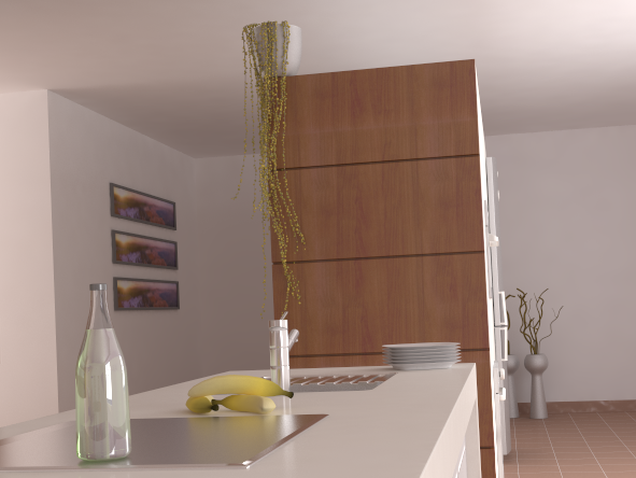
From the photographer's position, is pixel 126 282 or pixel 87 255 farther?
pixel 126 282

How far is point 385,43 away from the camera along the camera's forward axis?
5.50 metres

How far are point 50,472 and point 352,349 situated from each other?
285cm

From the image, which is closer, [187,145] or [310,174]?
[310,174]

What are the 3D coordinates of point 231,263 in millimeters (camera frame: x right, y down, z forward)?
(-813, 231, 9016)

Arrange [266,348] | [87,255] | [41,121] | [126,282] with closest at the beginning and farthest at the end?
[41,121], [87,255], [126,282], [266,348]

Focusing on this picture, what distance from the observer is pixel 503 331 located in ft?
19.5

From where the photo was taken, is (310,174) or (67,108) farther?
(67,108)

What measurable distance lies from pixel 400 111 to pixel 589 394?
5.12 m

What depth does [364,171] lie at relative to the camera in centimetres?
404

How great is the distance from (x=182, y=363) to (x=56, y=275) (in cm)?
248

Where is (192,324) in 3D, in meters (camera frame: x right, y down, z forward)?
(-1.16, 0.79, 8.76)

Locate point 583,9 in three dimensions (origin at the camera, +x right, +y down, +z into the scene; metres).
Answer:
(1.39, -1.20, 5.02)

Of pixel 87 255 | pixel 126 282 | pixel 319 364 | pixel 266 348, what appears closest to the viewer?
pixel 319 364

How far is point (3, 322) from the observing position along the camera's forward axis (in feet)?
20.2

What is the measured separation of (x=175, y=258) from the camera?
8.41 metres

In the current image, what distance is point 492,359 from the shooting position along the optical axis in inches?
177

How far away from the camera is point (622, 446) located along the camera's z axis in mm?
6297

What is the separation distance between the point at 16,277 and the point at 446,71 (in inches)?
135

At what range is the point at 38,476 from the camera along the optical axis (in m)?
1.16

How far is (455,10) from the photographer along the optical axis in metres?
4.95

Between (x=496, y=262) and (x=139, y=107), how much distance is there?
110 inches

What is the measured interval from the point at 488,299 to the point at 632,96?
374 cm
